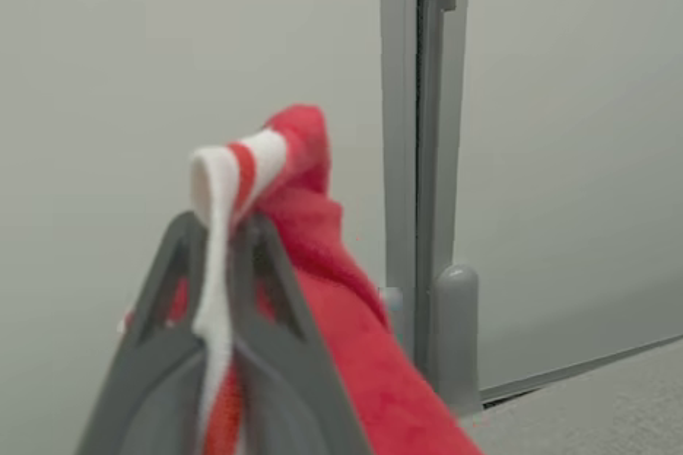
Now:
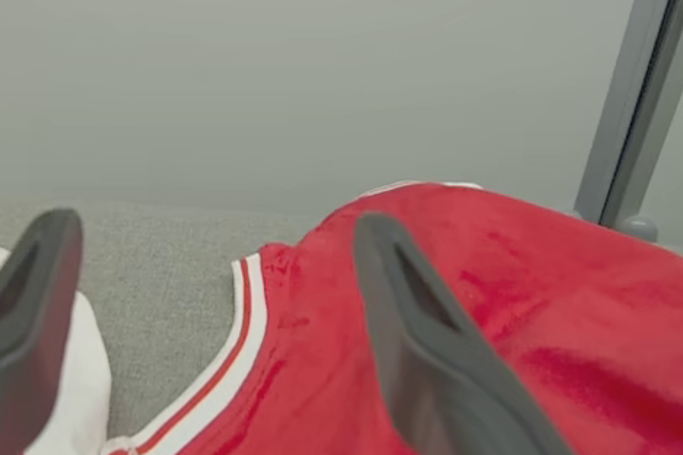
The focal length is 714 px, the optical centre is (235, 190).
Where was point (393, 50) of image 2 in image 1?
[119, 190]
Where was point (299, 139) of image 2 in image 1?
[41, 326]
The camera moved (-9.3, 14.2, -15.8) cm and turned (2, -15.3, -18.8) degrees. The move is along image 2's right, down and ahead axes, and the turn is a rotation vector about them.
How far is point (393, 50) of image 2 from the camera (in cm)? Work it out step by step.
Same point in image 1: (119, 190)
Lens distortion: small
Corrected for the turn = (119, 190) rotated by (-2, 15.3, 18.8) degrees = (310, 208)
Parallax in y = 208 − 50 = 158 px
Pixels from centre = 208 − 190 = 18 px
Depth = (focal length × move down − pixels from centre × move ahead) ÷ parallax = (714 × 14.2 − 18 × (-15.8)) ÷ 158 = (10138.8 − (-284.4)) ÷ 158 = 10423.2 ÷ 158 = 66.0 cm
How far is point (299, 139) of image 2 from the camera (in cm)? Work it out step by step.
Same point in image 1: (41, 326)
Lens distortion: small
Corrected for the turn = (41, 326) rotated by (-2, 15.3, 18.8) degrees = (197, 308)
Parallax in y = 308 − 139 = 169 px
Pixels from centre = 308 − 190 = 118 px
Depth = (focal length × move down − pixels from centre × move ahead) ÷ parallax = (714 × 14.2 − 118 × (-15.8)) ÷ 169 = (10138.8 − (-1864.4)) ÷ 169 = 12003.2 ÷ 169 = 71.0 cm
